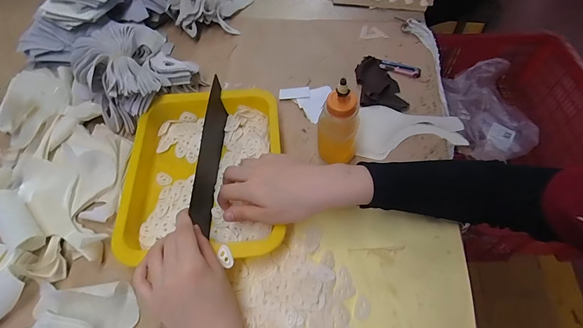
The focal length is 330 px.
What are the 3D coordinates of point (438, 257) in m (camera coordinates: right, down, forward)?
(0.172, 0.110, 0.384)

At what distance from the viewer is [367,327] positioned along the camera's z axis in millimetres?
352

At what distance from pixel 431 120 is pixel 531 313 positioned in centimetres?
89.3

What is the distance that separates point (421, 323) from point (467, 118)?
63.5 centimetres

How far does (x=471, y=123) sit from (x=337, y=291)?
669 millimetres

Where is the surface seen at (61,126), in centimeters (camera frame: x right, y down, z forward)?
(-33.6, -5.5, 48.2)

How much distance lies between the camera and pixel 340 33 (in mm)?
612

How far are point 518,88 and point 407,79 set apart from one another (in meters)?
0.701

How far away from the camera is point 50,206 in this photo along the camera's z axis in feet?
1.428

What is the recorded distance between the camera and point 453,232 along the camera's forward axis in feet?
1.314

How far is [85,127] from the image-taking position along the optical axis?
0.496 metres

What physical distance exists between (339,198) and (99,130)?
0.378 meters

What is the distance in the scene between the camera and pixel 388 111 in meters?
0.508

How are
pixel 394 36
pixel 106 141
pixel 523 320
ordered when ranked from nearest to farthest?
pixel 106 141 < pixel 394 36 < pixel 523 320

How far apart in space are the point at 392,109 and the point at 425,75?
10.3 cm

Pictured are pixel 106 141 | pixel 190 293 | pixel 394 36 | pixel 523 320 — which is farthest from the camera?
pixel 523 320

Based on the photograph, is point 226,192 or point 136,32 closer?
point 226,192

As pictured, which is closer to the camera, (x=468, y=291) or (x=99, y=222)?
(x=468, y=291)

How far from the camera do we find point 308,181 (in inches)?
13.91

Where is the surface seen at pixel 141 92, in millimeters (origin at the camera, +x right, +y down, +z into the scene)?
(-202, -96, 445)

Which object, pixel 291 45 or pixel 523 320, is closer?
pixel 291 45

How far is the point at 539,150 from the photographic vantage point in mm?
913

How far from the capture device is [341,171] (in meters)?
0.354
